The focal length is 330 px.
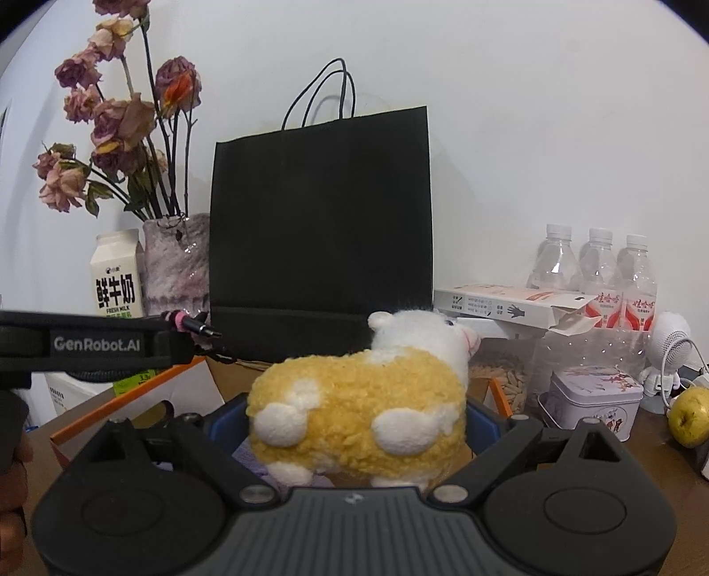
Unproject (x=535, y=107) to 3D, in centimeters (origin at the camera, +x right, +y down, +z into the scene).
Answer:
(23.4, -27.7, 31.3)

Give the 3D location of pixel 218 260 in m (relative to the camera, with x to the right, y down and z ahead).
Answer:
(-0.158, -0.068, 0.353)

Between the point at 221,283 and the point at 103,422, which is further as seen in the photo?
the point at 221,283

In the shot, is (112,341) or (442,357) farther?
(442,357)

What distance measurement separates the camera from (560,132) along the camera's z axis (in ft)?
1.029

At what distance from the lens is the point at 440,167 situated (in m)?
0.371

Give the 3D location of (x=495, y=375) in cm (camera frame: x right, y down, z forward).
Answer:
(14.1, 5.5, 30.9)

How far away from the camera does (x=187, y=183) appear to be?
447 millimetres

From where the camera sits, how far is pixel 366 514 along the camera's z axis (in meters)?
0.051

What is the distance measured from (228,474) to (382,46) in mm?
501

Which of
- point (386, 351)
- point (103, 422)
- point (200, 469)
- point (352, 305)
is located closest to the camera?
point (200, 469)

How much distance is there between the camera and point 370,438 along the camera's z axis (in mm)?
101

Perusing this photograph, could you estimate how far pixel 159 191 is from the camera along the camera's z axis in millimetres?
358

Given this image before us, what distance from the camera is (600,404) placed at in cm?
25.5

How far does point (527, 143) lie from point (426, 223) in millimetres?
215

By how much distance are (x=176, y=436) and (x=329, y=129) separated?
1.016 feet

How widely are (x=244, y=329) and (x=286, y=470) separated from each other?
10.92 inches

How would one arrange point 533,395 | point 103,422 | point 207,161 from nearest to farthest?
point 103,422, point 533,395, point 207,161

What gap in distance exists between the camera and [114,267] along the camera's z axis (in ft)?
1.131

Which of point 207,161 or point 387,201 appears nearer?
point 387,201

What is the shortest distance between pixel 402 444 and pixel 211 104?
56.4 cm

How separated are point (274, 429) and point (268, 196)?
284mm

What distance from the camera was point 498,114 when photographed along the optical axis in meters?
0.331
